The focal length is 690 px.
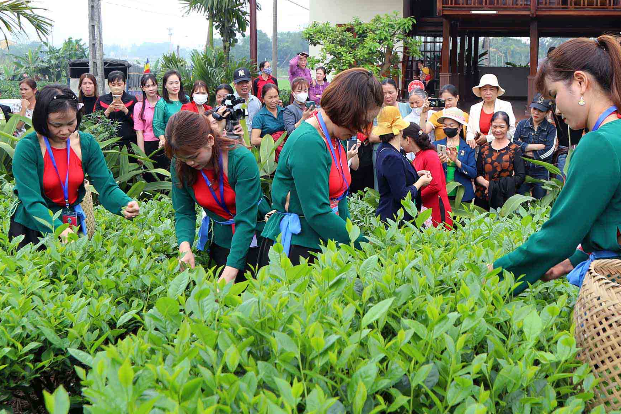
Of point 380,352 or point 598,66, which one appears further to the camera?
point 598,66

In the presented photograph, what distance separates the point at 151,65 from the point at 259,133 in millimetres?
14634

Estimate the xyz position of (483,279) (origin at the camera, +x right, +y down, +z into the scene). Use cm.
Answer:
(61, 25, 242)

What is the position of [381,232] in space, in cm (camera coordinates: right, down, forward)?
(35, 13, 341)

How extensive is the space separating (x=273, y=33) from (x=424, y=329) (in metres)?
31.7

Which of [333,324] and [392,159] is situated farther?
[392,159]

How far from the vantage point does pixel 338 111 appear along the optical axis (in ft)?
10.6

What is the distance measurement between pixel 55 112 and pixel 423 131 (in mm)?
4084

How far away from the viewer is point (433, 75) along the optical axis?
22.8 metres

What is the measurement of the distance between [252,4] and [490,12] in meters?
6.20

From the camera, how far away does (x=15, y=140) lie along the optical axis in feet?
23.8

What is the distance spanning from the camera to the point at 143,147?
8587 mm

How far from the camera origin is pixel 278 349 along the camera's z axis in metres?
1.81

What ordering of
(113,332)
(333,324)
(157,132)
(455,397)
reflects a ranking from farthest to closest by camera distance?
(157,132), (113,332), (333,324), (455,397)

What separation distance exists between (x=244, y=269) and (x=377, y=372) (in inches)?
83.6

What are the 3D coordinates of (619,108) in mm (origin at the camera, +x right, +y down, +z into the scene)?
(1066, -338, 2304)

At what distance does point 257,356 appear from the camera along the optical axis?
1944 millimetres

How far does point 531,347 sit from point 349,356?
0.52 m

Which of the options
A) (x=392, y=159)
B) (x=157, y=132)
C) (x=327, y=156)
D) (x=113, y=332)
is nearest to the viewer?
(x=113, y=332)

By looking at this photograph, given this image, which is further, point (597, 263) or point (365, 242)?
point (365, 242)

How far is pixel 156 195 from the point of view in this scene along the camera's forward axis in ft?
24.3

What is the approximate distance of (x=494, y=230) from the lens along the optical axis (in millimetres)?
3636

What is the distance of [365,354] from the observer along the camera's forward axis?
1.87 meters
